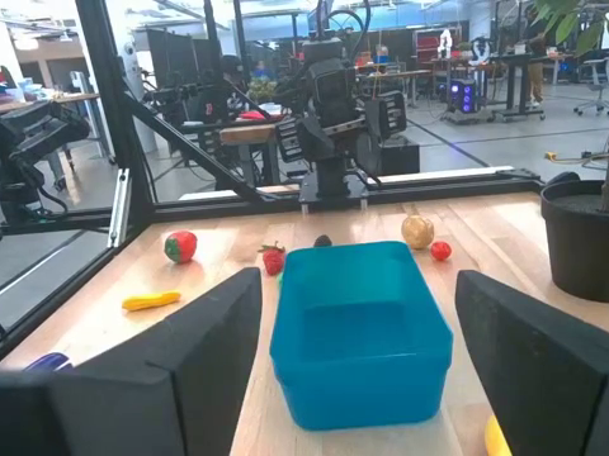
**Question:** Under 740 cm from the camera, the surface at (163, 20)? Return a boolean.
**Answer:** true

